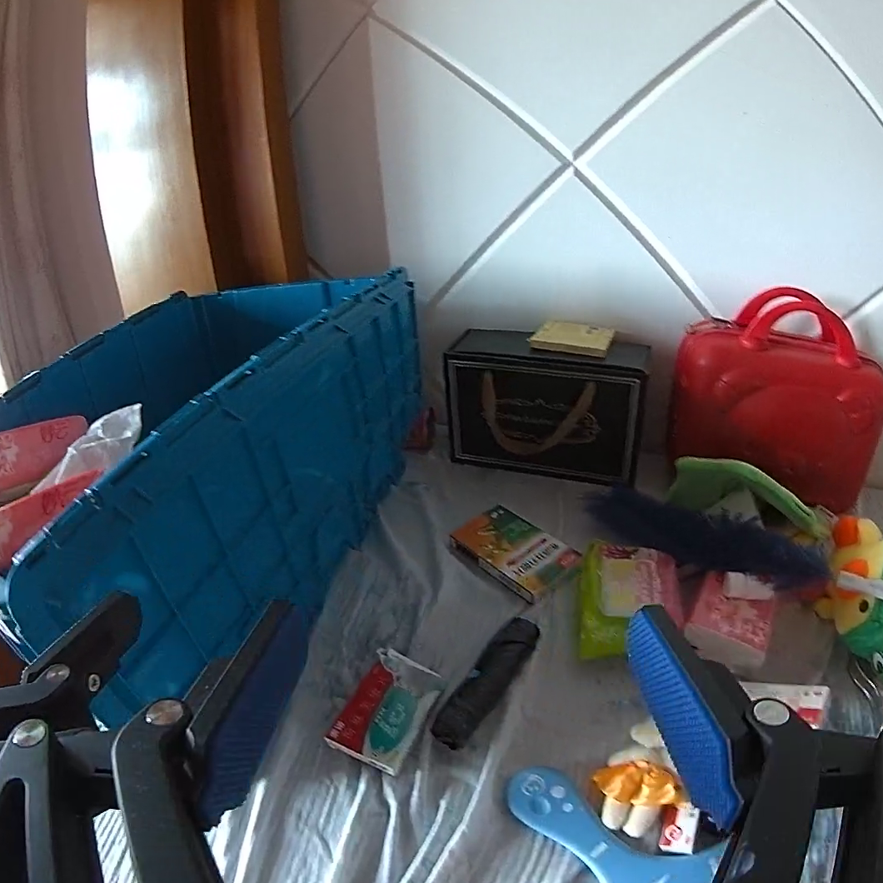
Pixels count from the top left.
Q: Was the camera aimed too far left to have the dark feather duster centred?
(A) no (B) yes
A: (B)
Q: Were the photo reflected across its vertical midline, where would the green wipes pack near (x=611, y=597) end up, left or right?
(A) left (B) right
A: (A)
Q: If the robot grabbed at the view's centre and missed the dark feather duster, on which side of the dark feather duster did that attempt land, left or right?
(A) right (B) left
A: (B)
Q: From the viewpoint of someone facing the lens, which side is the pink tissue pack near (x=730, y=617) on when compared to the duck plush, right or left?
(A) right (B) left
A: (A)
